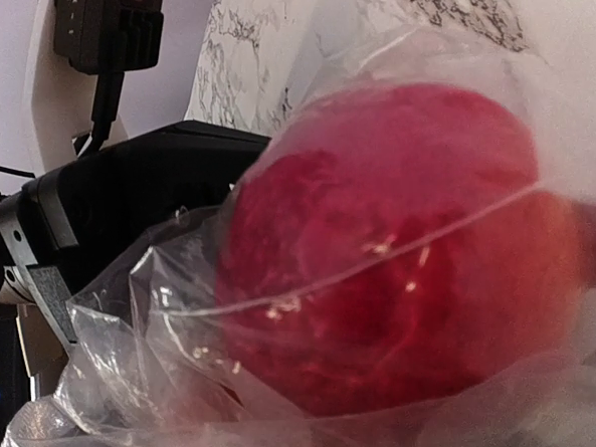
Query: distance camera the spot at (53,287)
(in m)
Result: 0.077 metres
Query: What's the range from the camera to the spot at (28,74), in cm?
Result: 8.0 centimetres
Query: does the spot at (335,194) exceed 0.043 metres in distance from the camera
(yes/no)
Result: yes
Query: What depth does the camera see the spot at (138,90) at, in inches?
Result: 17.4 inches
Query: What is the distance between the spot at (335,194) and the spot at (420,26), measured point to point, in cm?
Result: 8.1 centimetres
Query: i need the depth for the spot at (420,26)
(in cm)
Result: 10.1 centimetres
